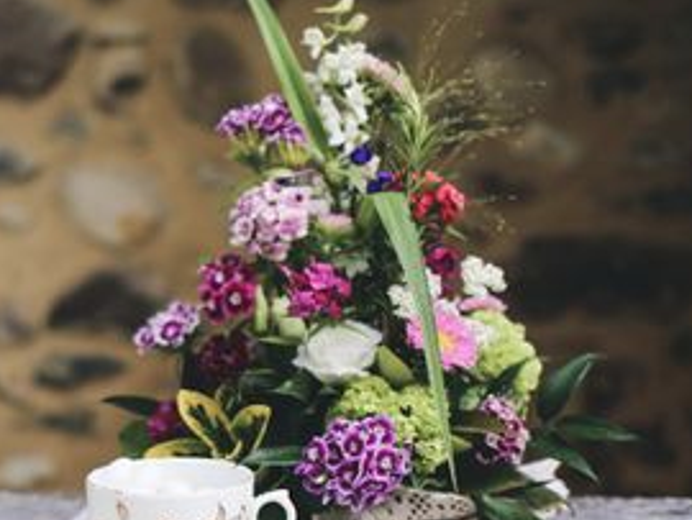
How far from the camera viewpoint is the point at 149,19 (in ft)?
7.83

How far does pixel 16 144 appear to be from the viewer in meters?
2.35

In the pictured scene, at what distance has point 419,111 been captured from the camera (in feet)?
4.54

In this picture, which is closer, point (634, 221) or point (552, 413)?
point (552, 413)

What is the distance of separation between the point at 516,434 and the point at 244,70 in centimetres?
117

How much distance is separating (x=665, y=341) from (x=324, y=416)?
53.7 inches

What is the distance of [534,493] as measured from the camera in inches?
56.0

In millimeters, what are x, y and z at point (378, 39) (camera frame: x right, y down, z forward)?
(51, -356, 2483)

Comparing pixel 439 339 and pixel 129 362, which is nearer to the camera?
pixel 439 339

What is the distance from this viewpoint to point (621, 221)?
8.51 ft

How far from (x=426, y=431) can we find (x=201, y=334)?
27 cm

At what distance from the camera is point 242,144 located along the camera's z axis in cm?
145

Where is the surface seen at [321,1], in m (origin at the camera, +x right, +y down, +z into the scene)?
(-0.04, -0.42, 2.47)

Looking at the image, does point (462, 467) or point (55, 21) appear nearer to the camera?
point (462, 467)

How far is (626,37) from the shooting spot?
2551 millimetres

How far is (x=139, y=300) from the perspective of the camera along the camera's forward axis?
7.98ft

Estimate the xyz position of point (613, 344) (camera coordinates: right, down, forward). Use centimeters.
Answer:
(45, 14, 262)

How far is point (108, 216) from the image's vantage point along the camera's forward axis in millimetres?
2399

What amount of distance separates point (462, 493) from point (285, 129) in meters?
0.37

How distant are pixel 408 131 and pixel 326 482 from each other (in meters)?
0.33

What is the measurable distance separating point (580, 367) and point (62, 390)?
1.15 metres
